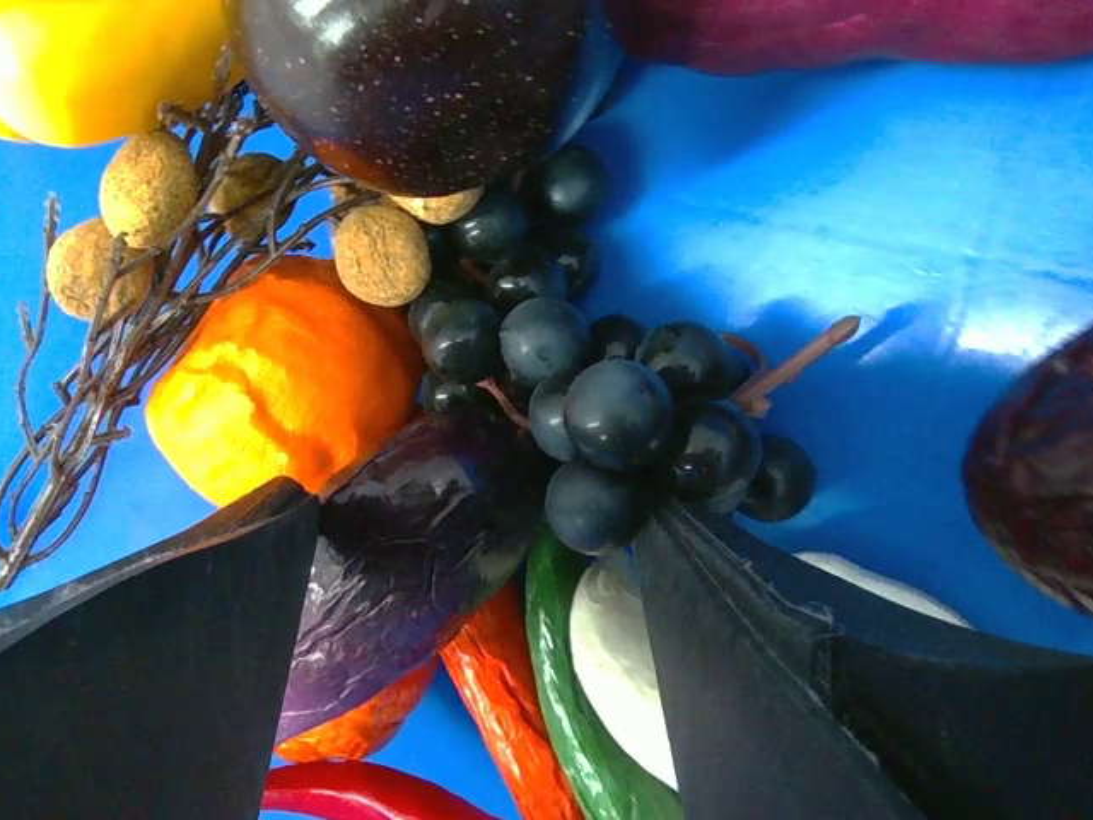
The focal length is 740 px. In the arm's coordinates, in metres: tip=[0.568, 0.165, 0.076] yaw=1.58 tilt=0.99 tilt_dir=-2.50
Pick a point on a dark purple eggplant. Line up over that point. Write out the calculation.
Dark purple eggplant: pixel (1090, 448)
Where the gripper would land: (472, 496)
Offset right in the picture ≈ 0.096 m
Offset up in the picture ≈ 0.021 m
Picture right, in the arm's axes = (cos(yaw), sin(yaw)) = (cos(1.58), sin(1.58)) = (-0.009, 1.000)
Picture up, in the arm's axes = (-sin(yaw), cos(yaw)) = (-1.000, -0.009)
Move = offset right × picture right + offset up × picture up = 0.096 × (-0.009, 1.000) + 0.021 × (-1.000, -0.009) = (-0.022, 0.096) m
Target = tip + move = (0.568, 0.165) + (-0.022, 0.096) = (0.546, 0.261) m
Length of the move = √((-0.022)² + 0.096²) = 0.098 m
Lined up before the move (within 0.02 m)? 0.098 ≥ 0.02, so no
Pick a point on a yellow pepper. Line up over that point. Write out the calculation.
Yellow pepper: pixel (50, 72)
Where the gripper would land: (472, 496)
Offset right in the picture ≈ -0.032 m
Offset up in the picture ≈ 0.074 m
Picture right, in the arm's axes = (cos(yaw), sin(yaw)) = (cos(1.58), sin(1.58)) = (-0.009, 1.000)
Picture up, in the arm's axes = (-sin(yaw), cos(yaw)) = (-1.000, -0.009)
Move = offset right × picture right + offset up × picture up = -0.032 × (-0.009, 1.000) + 0.074 × (-1.000, -0.009) = (-0.074, -0.033) m
Target = tip + move = (0.568, 0.165) + (-0.074, -0.033) = (0.494, 0.132) m
Length of the move = √((-0.074)² + (-0.033)²) = 0.081 m
Lined up before the move (within 0.02 m)? 0.081 ≥ 0.02, so no
